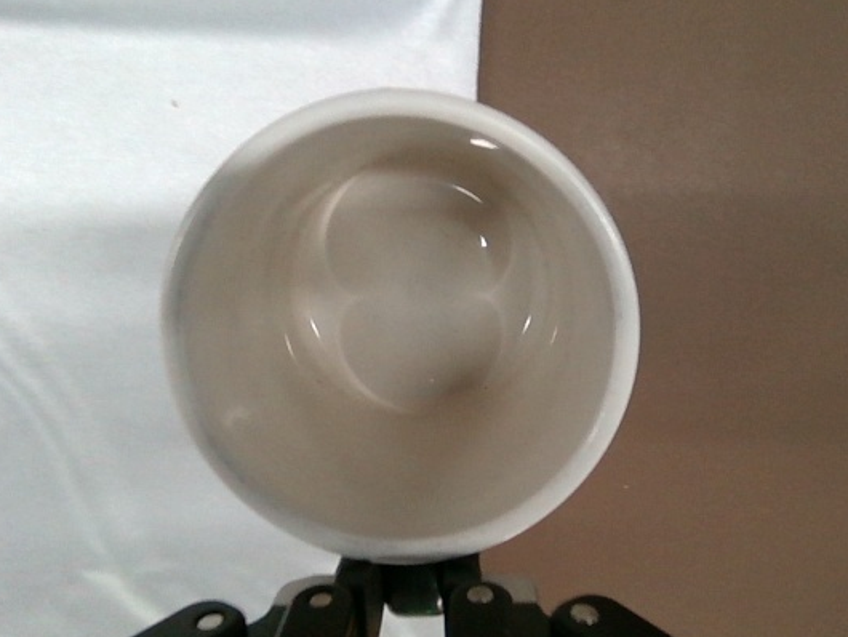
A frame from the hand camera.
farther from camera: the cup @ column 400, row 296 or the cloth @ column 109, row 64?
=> cloth
